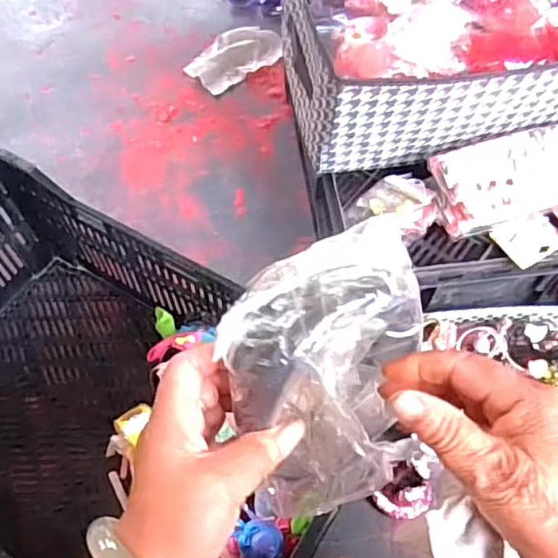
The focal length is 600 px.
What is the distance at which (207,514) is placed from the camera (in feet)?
0.89

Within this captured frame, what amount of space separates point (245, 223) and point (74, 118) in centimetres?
41.9

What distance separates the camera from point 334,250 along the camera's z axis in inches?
12.89

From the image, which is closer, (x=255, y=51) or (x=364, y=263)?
(x=364, y=263)

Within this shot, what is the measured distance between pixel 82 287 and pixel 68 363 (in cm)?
12.6

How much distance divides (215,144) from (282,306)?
85.8 centimetres

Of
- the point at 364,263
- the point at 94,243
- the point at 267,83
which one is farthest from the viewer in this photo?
the point at 267,83

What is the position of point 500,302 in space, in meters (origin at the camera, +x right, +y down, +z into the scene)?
(0.308, 0.033, 0.839)

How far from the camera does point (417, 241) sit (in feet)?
2.49

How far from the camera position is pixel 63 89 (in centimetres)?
120.0

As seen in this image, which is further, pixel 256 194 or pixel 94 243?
pixel 256 194

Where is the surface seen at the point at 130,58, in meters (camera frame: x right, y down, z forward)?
(-0.310, -0.459, 1.253)

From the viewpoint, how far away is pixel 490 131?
775 mm

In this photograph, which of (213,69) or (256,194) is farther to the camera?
(213,69)

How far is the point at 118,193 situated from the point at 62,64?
0.39 meters

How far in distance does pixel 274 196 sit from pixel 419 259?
14.19 inches

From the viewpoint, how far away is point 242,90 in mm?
1183

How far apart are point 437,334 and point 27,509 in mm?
585

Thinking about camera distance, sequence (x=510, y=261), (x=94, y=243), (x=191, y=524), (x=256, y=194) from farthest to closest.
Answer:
1. (x=256, y=194)
2. (x=94, y=243)
3. (x=510, y=261)
4. (x=191, y=524)

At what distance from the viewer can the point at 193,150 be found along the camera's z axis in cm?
111.1

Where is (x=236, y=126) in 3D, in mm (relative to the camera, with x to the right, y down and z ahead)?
(-80, -288, 1133)

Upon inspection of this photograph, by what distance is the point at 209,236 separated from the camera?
3.322ft

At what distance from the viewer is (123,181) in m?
1.06
